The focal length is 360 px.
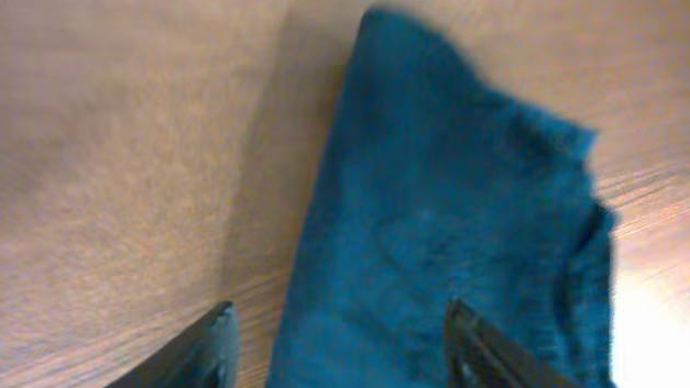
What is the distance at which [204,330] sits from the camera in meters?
0.075

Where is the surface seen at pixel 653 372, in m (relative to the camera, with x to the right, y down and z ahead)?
(0.277, 0.160, 0.320)

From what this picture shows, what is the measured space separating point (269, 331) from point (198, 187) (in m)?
0.099

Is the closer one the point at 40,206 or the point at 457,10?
the point at 40,206

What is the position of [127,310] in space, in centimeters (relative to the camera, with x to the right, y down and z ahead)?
(-12.1, 6.5, 19.7)

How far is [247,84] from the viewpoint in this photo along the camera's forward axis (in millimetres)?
237

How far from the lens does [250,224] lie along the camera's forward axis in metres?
0.225

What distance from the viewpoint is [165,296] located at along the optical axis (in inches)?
8.03

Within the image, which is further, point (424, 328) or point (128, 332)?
point (424, 328)

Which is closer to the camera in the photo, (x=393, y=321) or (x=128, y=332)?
(x=128, y=332)

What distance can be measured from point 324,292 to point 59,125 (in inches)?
7.13

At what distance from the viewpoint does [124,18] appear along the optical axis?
21.8 centimetres

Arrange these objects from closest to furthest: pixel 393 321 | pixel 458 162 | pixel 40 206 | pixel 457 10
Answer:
pixel 40 206, pixel 393 321, pixel 458 162, pixel 457 10

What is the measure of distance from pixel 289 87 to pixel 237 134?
50mm

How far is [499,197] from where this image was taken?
283 mm

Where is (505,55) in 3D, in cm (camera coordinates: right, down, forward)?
(14.3, -12.4, 31.7)

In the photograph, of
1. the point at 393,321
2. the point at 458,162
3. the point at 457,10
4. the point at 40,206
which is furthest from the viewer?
the point at 457,10

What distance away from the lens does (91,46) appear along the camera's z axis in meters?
0.210

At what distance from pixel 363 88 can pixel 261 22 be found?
8.4 cm

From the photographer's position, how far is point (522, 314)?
0.269 metres

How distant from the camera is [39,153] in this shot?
0.636ft

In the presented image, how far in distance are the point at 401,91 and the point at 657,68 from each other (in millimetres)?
332

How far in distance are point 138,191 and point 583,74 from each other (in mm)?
400
